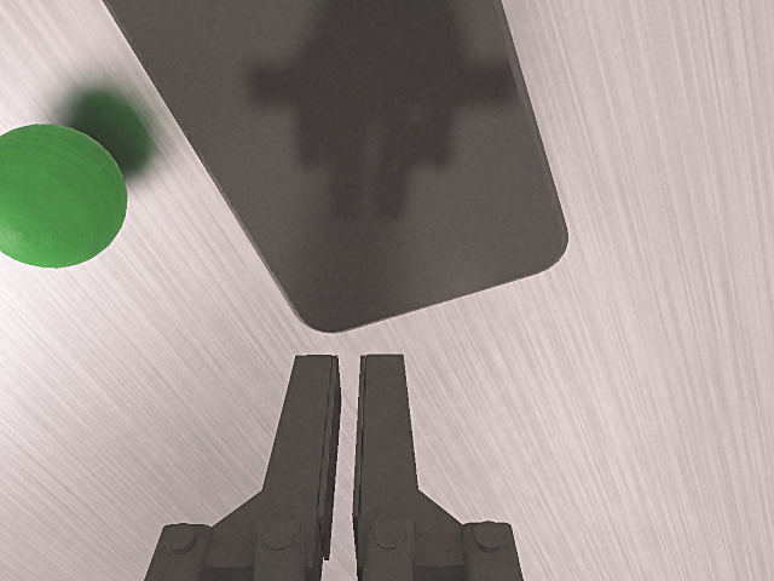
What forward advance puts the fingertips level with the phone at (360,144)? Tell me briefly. Close to 1.5 inches.
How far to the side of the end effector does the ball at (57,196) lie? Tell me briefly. That's 2.3 inches left.
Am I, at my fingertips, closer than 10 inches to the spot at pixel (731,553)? yes
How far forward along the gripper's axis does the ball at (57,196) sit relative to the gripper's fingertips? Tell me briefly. That'd be 0.7 inches.
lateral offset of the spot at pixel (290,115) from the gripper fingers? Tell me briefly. Best guess: 0.5 inches left.
